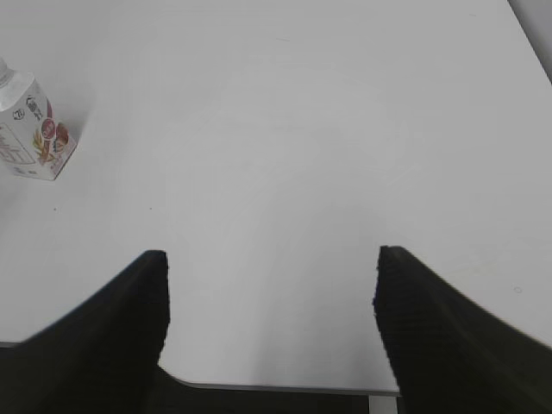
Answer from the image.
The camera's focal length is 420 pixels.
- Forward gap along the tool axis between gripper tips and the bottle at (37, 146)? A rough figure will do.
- approx. 296 millimetres
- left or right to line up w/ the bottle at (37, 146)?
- left
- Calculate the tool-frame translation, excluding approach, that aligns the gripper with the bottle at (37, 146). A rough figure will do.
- 221 millimetres to the left and 56 millimetres down
